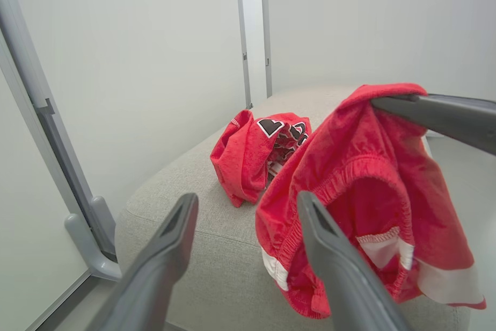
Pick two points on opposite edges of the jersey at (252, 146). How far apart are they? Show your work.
True size ≈ 9.7 cm
Edge pixels: (227, 126), (275, 165)
Apparent size = √((275 − 227)² + (165 − 126)²) = 62 px
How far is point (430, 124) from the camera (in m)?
0.154
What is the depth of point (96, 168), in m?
0.686
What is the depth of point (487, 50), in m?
0.972
